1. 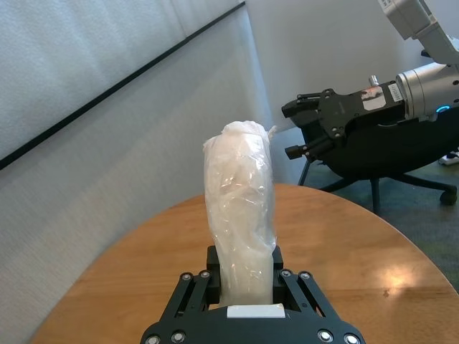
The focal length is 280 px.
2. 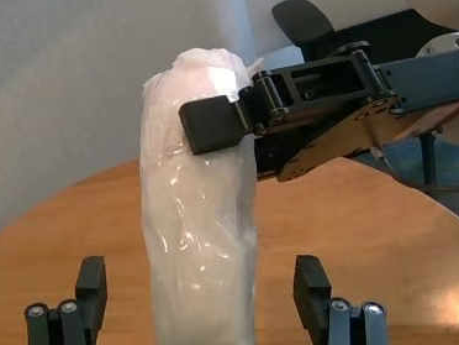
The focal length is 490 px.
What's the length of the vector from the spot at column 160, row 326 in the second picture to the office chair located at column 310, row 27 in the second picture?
approx. 38.1 inches
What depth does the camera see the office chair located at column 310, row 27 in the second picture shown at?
approx. 41.0 inches
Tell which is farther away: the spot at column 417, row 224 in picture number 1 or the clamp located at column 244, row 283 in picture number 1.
the spot at column 417, row 224 in picture number 1
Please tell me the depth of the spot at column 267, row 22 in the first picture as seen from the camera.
approx. 41.5 inches
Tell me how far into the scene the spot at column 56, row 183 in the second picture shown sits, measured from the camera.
approx. 27.2 inches
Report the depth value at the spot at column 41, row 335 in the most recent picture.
approx. 5.2 inches
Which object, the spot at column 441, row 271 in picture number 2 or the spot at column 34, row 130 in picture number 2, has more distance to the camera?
the spot at column 34, row 130 in picture number 2
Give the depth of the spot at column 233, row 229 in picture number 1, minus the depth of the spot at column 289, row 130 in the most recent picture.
-2.3 inches
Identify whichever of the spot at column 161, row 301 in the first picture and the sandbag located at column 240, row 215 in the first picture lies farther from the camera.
the spot at column 161, row 301 in the first picture
